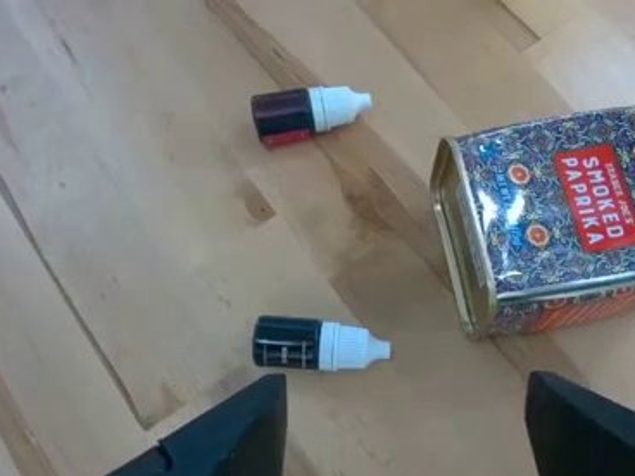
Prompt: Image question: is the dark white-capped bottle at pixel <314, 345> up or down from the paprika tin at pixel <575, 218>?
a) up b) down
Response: b)

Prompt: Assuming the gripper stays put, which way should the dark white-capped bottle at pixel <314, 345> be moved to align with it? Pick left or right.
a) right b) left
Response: a)

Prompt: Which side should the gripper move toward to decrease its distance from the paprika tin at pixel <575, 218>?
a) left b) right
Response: b)

